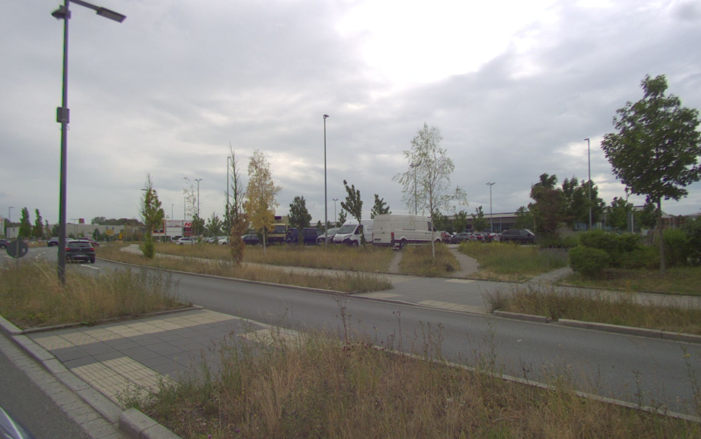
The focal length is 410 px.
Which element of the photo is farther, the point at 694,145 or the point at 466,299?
the point at 694,145

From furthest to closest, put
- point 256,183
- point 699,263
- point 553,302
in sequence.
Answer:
1. point 256,183
2. point 699,263
3. point 553,302

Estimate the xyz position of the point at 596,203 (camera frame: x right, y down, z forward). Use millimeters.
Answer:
(25045, -1543, 42244)

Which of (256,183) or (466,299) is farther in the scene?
(256,183)

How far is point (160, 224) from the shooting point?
25.4m

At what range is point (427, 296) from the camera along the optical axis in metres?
10.9

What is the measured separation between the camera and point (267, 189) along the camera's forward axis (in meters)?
28.1

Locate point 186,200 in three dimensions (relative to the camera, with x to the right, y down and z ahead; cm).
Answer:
(-1523, -173, 3727)

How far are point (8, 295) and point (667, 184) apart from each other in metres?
19.0

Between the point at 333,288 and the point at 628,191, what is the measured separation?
1088 centimetres

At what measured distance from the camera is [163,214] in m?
25.6

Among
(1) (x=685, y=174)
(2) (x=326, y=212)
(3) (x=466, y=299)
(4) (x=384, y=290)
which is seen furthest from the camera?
(2) (x=326, y=212)

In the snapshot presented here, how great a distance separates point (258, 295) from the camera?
11.0 meters

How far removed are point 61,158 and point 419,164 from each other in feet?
48.6

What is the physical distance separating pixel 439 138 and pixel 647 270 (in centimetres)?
974

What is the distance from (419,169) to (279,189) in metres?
12.1

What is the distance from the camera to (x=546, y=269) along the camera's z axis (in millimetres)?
16401

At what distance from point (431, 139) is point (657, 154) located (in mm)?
8755

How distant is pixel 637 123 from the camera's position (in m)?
13.9

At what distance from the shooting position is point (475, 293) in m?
11.5

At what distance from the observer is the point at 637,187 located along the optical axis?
13.9 m

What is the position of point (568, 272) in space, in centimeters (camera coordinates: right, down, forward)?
(822, 197, 1561)
